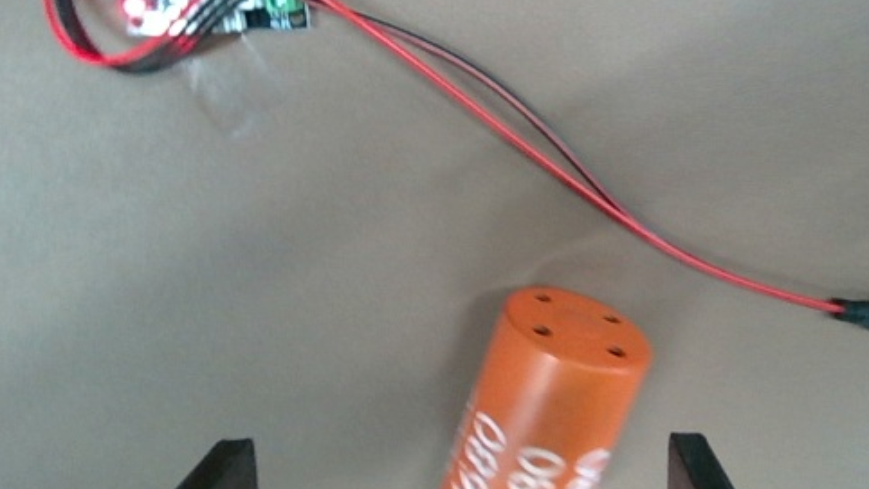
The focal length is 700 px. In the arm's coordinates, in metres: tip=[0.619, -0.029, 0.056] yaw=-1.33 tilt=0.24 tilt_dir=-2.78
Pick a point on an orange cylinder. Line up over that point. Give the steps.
Orange cylinder: pixel (567, 361)
Where the gripper would land: (471, 315)
Offset right in the image ≈ 0.026 m
Offset up in the image ≈ 0.007 m (as if seen from straight overhead; perspective puts the point's pixel below the landing spot)
Image right, in the arm's axes = (cos(yaw), sin(yaw)) = (cos(-1.33), sin(-1.33)) = (0.238, -0.971)
Image up, in the arm's axes = (-sin(yaw), cos(yaw)) = (0.971, 0.238)
Move = offset right · image right + offset up · image up = 0.026 · (0.238, -0.971) + 0.007 · (0.971, 0.238) = (0.013, -0.024) m
Goal = tip + move = (0.619, -0.029) + (0.013, -0.024) = (0.632, -0.053) m
Distance to move = √(0.013² + (-0.024)²) = 0.027 m
Already lined up (within 0.02 m)? 0.027 ≥ 0.02, so no
